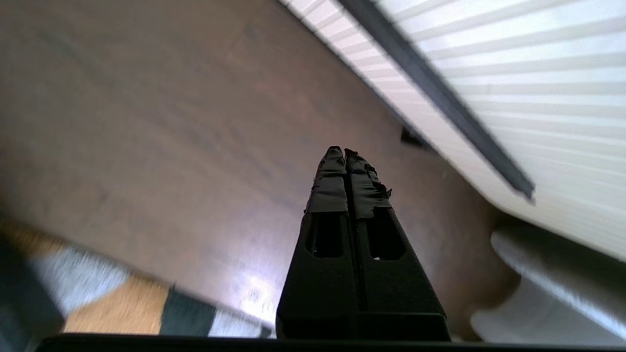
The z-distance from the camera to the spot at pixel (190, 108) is 0.475 meters.
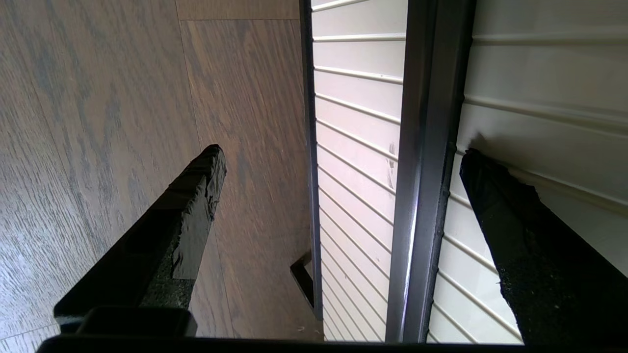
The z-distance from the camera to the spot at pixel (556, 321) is 0.070 meters.
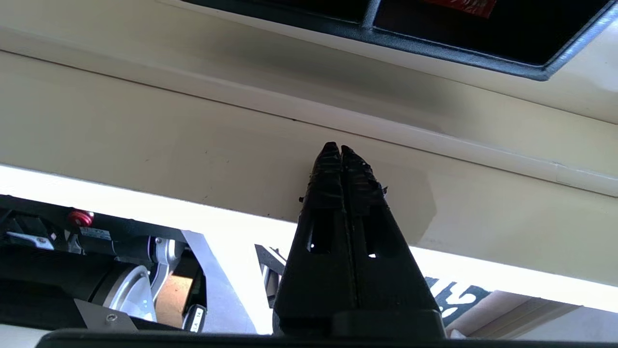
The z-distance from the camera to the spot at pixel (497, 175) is 0.165 meters.
